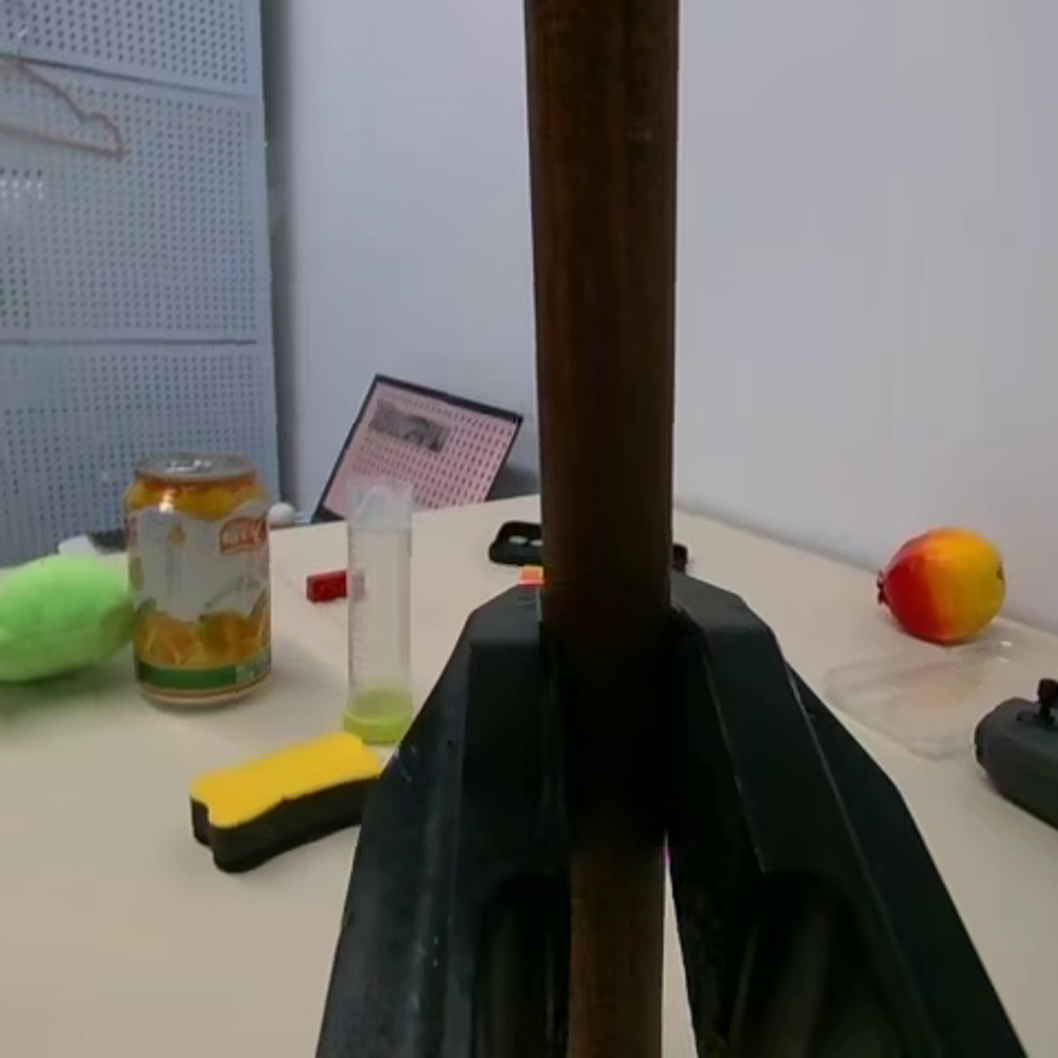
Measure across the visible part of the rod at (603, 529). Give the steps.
True size ≈ 1.1 cm
Endpoints: (545, 529), (671, 529)
Apparent size = 671 − 545 = 126 px
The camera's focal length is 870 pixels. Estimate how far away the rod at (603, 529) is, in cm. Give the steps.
Depth = focal length × true size / apparent size = 870 × 1.1 / 126 = 7.6 cm
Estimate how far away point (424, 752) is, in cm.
6.9
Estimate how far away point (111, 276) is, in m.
1.247
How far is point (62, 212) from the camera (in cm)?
119.2
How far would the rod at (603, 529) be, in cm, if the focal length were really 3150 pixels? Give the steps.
Depth = focal length × true size / apparent size = 3150 × 1.1 / 126 = 27.5 cm
